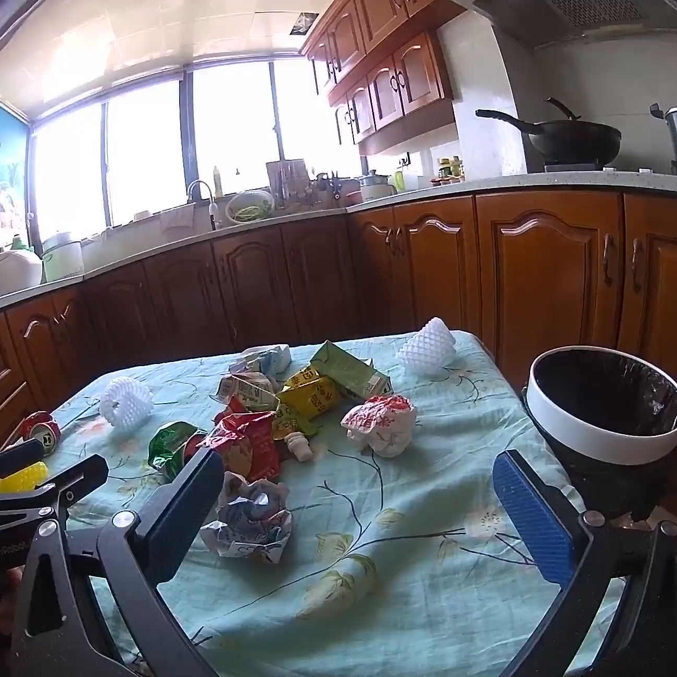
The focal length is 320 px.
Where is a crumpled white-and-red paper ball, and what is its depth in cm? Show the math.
Location: (382, 425)
Edges: (363, 403), (406, 447)
Size in pixels = √((406 − 363)² + (447 − 403)²) = 62 px
Physical size ≈ 5.3 cm
Distance = focal length × physical size / size in pixels = 320 × 5.3 / 62 = 27.4 cm
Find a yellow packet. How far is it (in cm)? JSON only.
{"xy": [308, 398], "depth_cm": 34.0}
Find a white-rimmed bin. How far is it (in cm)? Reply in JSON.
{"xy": [609, 410], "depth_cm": 33.2}
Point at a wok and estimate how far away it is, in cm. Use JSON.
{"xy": [573, 137], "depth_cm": 57.3}
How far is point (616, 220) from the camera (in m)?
0.457
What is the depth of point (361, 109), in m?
1.561
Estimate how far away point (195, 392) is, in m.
0.452
